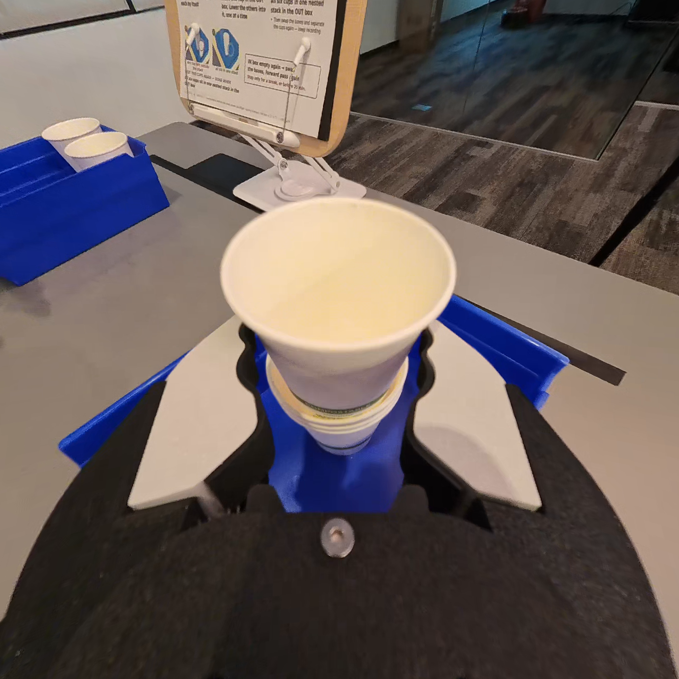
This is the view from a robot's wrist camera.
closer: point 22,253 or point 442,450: point 442,450
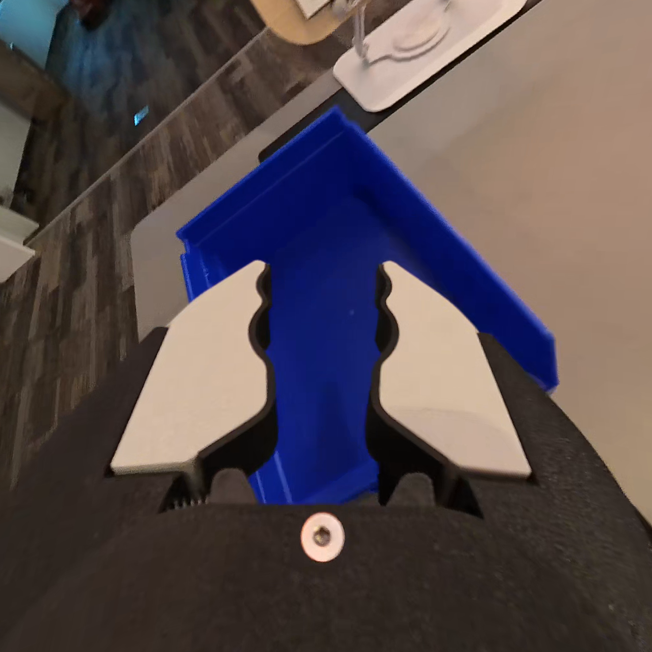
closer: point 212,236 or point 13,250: point 212,236
